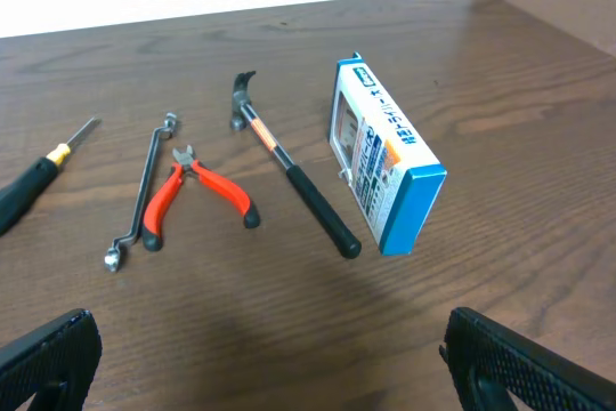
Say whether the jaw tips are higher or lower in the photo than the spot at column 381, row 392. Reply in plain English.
In the photo, the jaw tips appear higher than the spot at column 381, row 392.
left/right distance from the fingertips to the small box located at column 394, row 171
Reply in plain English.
I need to move sideways to line up with the small box located at column 394, row 171, and the move is 7.5 cm right.
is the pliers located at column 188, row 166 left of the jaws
Yes.
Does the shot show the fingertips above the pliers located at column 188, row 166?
No.
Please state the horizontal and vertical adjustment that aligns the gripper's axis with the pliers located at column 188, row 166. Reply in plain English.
In the tool frame, pointing the fingers straight at the pliers located at column 188, row 166 calls for a shift of 6.3 cm left and 2.7 cm down.
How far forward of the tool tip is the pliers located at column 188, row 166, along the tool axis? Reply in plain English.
Projected onto the approach axis, the distance from the fingertips to the pliers located at column 188, row 166 comes to 21.6 cm.
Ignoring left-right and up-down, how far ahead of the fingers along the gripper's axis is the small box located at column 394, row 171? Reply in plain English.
For the fingertips to be even with the small box located at column 394, row 171, the arm must advance 13.5 cm.
